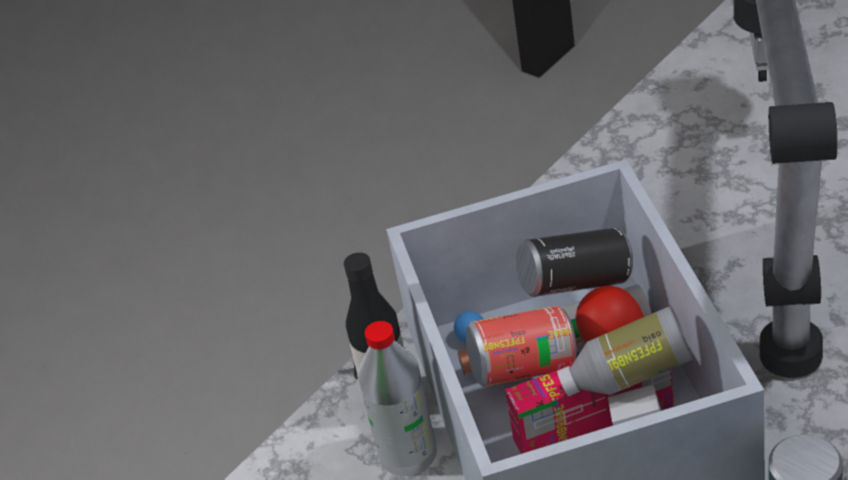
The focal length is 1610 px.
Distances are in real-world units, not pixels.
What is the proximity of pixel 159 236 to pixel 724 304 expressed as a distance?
1.577 meters

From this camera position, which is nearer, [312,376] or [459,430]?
[459,430]

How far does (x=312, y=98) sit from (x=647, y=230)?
1754mm

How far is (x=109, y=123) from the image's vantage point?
11.715 feet

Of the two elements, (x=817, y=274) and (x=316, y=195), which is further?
(x=316, y=195)

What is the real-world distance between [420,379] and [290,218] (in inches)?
58.98

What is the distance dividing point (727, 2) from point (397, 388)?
0.982 metres

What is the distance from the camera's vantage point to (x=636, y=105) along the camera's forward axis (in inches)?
89.67

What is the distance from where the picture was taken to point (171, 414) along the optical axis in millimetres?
2889

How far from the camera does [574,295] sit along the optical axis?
201.3 cm

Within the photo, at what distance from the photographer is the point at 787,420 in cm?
182.0

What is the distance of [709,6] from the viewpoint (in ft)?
11.681

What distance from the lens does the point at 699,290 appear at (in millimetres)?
1753

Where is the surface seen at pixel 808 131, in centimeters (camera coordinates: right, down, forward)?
(36.1, -10.2, 151.5)

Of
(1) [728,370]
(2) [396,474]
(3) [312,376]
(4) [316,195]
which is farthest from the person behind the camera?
(4) [316,195]

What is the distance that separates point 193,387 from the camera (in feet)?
9.615

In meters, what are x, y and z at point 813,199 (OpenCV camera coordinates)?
(0.391, -0.041, 1.618)
